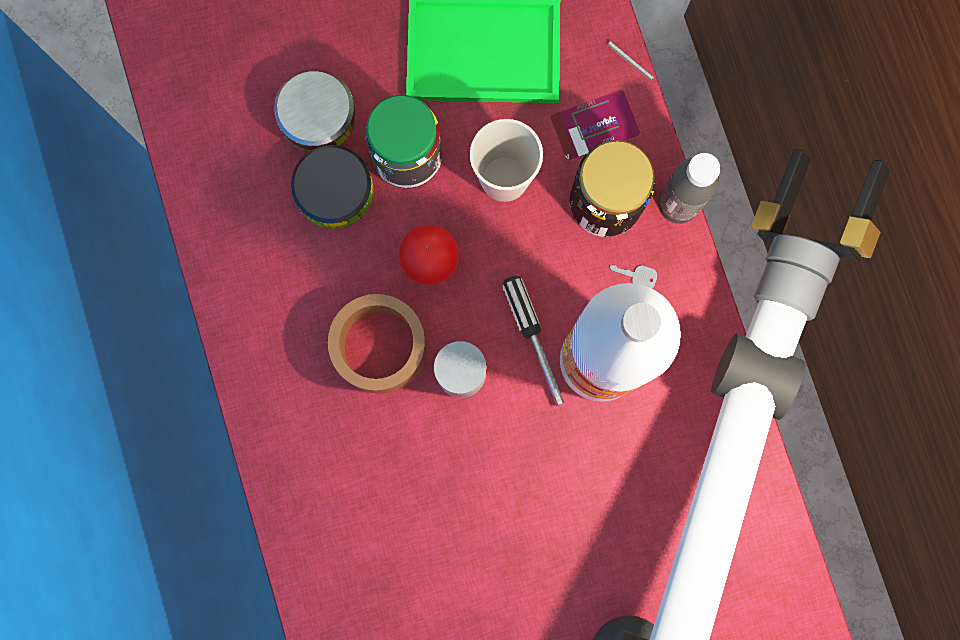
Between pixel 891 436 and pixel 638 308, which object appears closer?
pixel 638 308

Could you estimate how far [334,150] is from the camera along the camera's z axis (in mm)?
1203

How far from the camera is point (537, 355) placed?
1.195 meters

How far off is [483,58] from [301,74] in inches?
7.86

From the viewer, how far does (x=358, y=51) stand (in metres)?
1.254

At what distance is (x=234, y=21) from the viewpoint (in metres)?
1.259

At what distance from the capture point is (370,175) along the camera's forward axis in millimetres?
1204

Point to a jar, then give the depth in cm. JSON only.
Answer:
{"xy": [404, 141], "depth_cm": 113.4}

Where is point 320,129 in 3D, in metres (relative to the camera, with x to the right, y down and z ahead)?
(-0.169, -0.202, 1.206)

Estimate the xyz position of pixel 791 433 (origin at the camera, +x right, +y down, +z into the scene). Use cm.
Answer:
(56.6, 20.6, 206.4)

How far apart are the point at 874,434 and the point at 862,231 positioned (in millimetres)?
876

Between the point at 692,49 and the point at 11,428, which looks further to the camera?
the point at 692,49

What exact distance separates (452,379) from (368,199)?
219 millimetres

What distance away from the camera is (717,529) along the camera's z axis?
99.7cm

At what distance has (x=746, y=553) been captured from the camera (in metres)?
1.181

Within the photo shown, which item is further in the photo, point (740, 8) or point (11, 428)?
point (740, 8)

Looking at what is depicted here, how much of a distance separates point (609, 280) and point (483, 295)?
0.447ft

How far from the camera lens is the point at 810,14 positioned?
1585 mm
